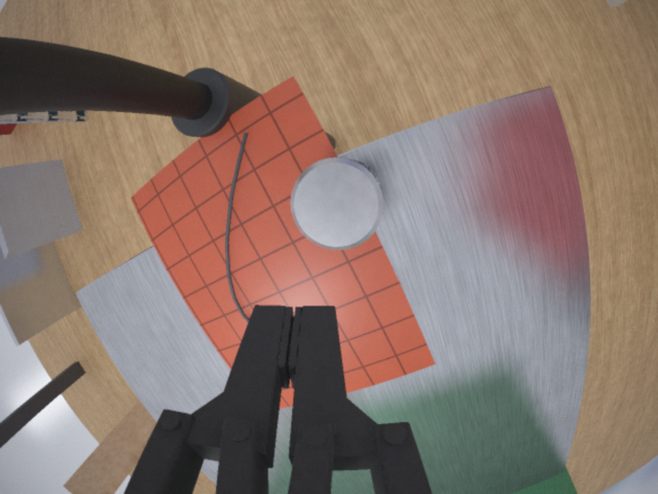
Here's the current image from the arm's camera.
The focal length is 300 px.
Estimate the camera's range to the can at x=337, y=203. Answer in centimeters. Leave out the unit. -> 22.5
Out of point x=373, y=126 and point x=410, y=372, which one is the farther away? -> point x=373, y=126
Compute the depth of point x=125, y=155 in camera coordinates. Answer in centimeters. Leave out the unit. -> 137.5
Estimate how far from the lens point x=354, y=167 is. Answer in centimeters. Leave out the unit. -> 21.6
From the camera, how far is point x=219, y=38? Answer in centimeters. Leave out the unit. -> 113.0
So which is further, point x=341, y=76 or point x=511, y=185? -> point x=341, y=76
Find the real distance, not the image one, between point x=219, y=38 and the can at x=337, y=203. Answer in centimeters. Leave out the unit. -> 144.3
What's the straight distance from point x=354, y=167 over to point x=341, y=76? Answer in centimeters. Leave out the unit. -> 112.2
